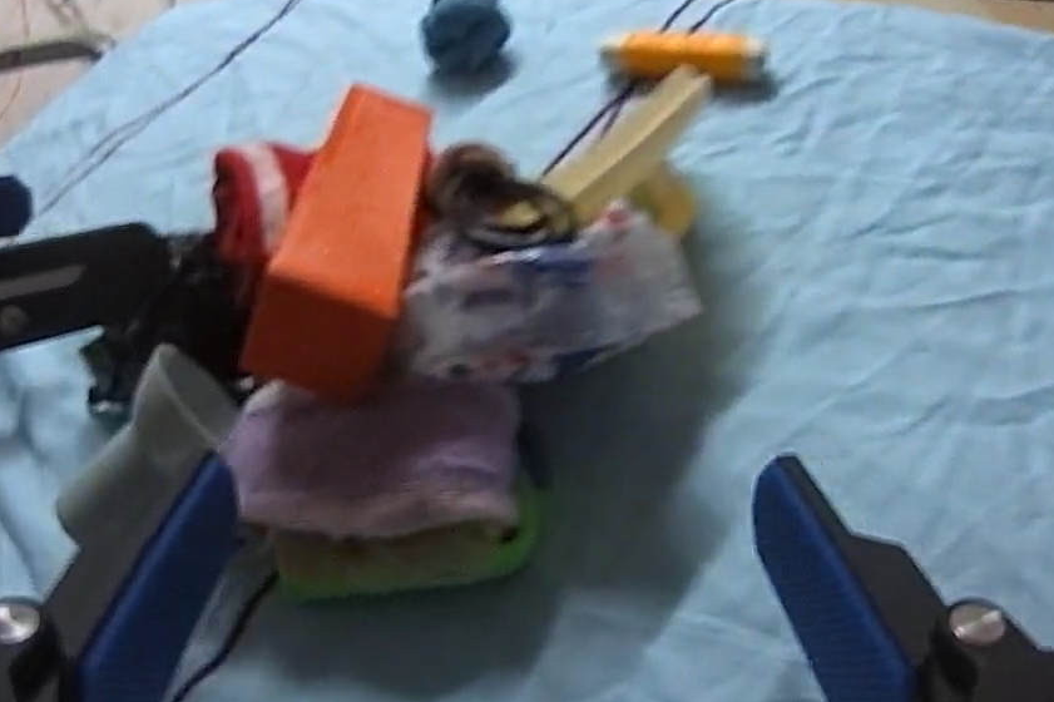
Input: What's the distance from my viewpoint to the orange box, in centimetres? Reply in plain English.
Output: I'd say 12.7 cm.
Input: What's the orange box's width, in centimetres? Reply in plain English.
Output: I'd say 2.3 cm.
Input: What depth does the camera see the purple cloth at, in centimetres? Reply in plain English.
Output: I'd estimate 13.3 cm.
